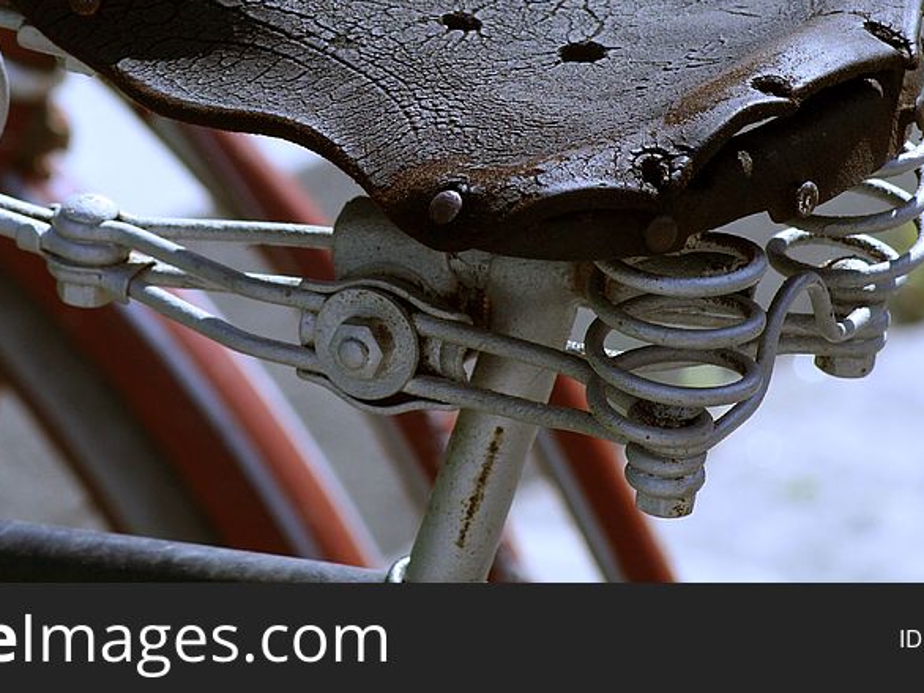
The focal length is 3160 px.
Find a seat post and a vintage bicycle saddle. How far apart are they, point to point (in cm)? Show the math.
Seat post: at (486, 433), depth ~ 84.5 cm
Vintage bicycle saddle: at (475, 62), depth ~ 85.4 cm
Difference across the image ~ 10.0 cm
Depth difference = 85.4 - 84.5 = 0.9 cm
Distance = sqrt(difference across the image**2 + depth difference**2) = sqrt(10.0**2 + 0.9**2) = 10.0 cm
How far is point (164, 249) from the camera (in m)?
0.868
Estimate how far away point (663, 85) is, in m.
0.831
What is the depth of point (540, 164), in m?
0.800
